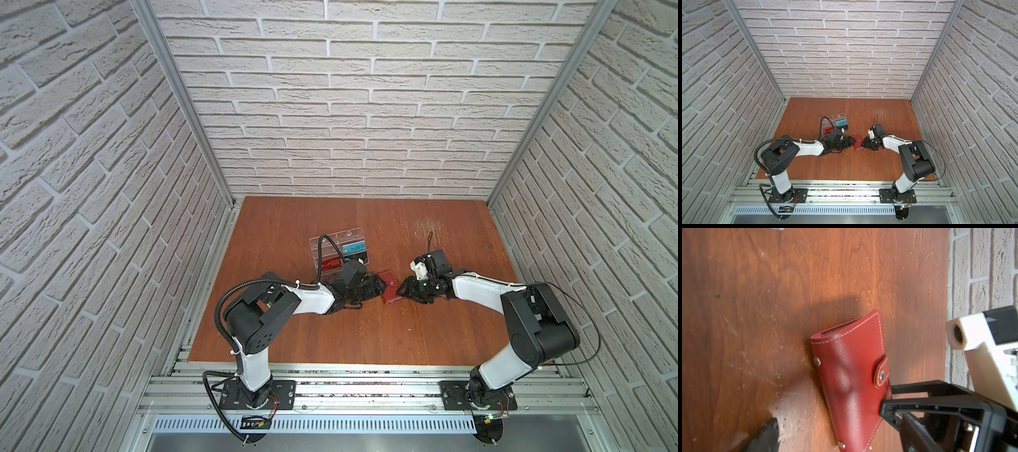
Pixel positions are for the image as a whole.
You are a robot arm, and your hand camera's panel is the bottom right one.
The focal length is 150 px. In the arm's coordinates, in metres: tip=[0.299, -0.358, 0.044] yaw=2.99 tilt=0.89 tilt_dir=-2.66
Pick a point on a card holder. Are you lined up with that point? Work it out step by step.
Card holder: pixel (849, 385)
Where the gripper would land if lowered straight down: (811, 409)
Error right in the image: about 0.017 m
Error up in the image: about 0.019 m
Image right, in the arm's axes = (cos(yaw), sin(yaw)) = (cos(2.99), sin(2.99)) = (-0.989, 0.151)
Image up, in the arm's axes = (-sin(yaw), cos(yaw)) = (-0.151, -0.989)
Move = error right * image right + error up * image up = 0.017 * (-0.989, 0.151) + 0.019 * (-0.151, -0.989) = (-0.020, -0.016) m
Goal = tip + move = (0.299, -0.358) + (-0.020, -0.016) = (0.279, -0.374) m
Length of the move = sqrt((-0.020)^2 + (-0.016)^2) = 0.026 m
Lined up (within 0.02 m)? 0.026 >= 0.02, so no
